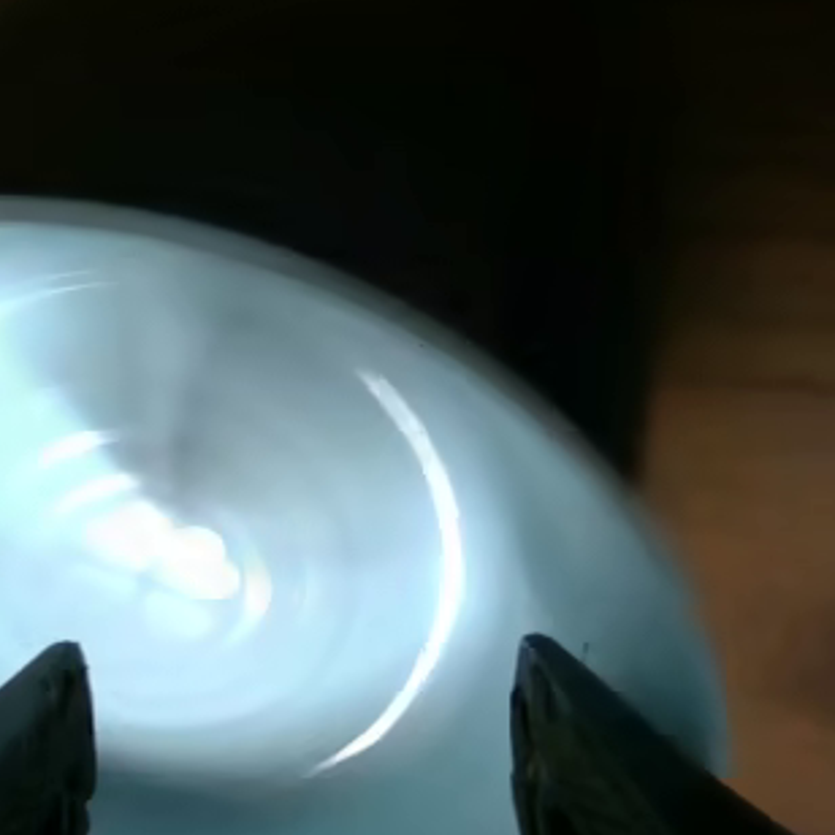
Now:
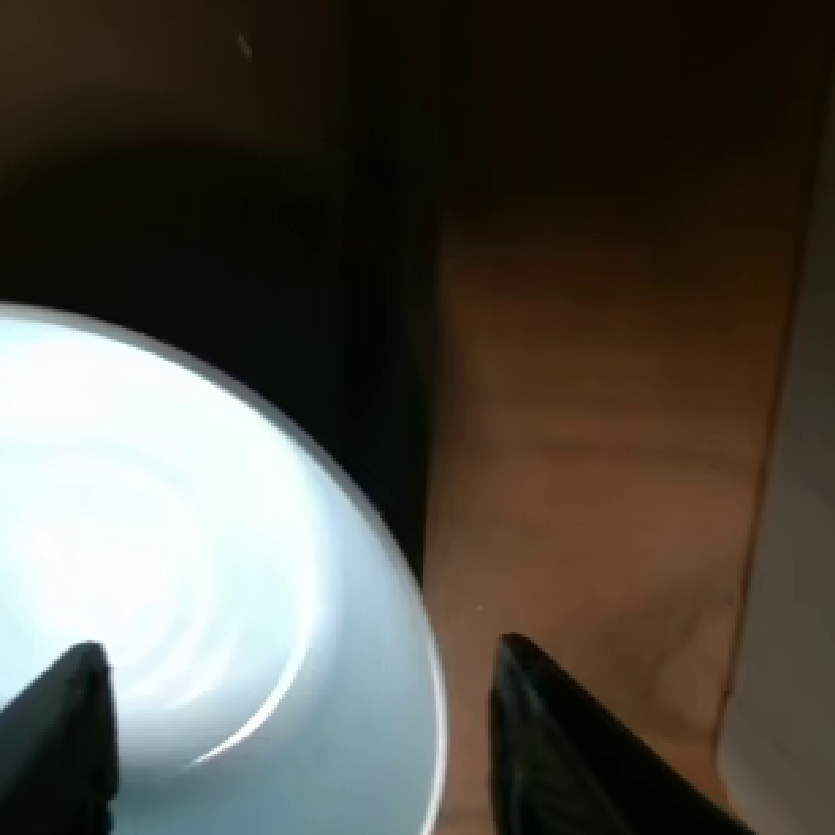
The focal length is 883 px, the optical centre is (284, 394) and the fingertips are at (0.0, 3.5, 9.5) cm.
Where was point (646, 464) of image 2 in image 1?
out of view
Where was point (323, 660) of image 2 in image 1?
[467, 657]
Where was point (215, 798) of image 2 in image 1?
[326, 813]
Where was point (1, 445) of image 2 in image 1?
[36, 390]
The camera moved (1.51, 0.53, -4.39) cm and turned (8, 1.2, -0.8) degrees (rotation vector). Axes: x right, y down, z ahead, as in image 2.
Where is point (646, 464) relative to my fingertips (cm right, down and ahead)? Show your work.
In image 1: out of view, so can't triangulate
Depth by eye ≈ 15.9 cm
Right of the camera = (x - centre x) × depth / focal length = (646 - 284) × 15.9 / 883 = 6.5 cm
Down from the camera = (y - centre y) × depth / focal length = (464 - 394) × 15.9 / 883 = 1.3 cm
From the fingertips = (right, down, depth) - fingertips = (6.5, 1.3, 15.9) - (0.0, 3.5, 9.5) = (6.5, -2.2, 6.4) cm
Would the fingertips close on that exact spot? no
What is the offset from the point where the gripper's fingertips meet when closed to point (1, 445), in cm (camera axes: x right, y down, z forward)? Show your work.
In image 1: (36, 390)
Lens distortion: small
Corrected for the turn = (36, 390) rotated by (-8, -1.2, 0.8) degrees = (13, 511)
Shift in y = 511 - 445 = 66 px
Pixels from centre = 511 - 394 = 117 px
Depth = (focal length × move down - pixels from centre × move ahead) / shift = (883 × 0.53 - 117 × (-4.39)) / 66 = (467.99 - (-513.63)) / 66 = 981.62 / 66 = 14.9 cm
Right of the camera = (x - centre x) × depth / focal length = (1 - 284) × 14.9 / 883 = -4.8 cm
Down from the camera = (y - centre y) × depth / focal length = (445 - 394) × 14.9 / 883 = 0.9 cm
From the fingertips = (right, down, depth) - fingertips = (-4.8, 0.9, 14.9) - (0.0, 3.5, 9.5) = (-4.8, -2.6, 5.4) cm
Would the fingertips close on that exact spot? no
